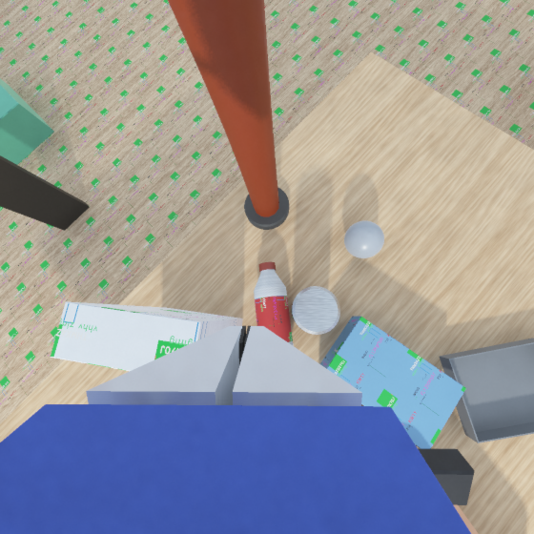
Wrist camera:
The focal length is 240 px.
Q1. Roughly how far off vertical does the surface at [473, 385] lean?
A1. approximately 90 deg

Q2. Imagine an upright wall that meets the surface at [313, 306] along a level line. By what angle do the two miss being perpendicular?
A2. approximately 0 deg

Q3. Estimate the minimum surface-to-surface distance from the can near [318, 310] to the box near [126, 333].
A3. approximately 9 cm

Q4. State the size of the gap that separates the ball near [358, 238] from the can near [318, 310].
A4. approximately 9 cm

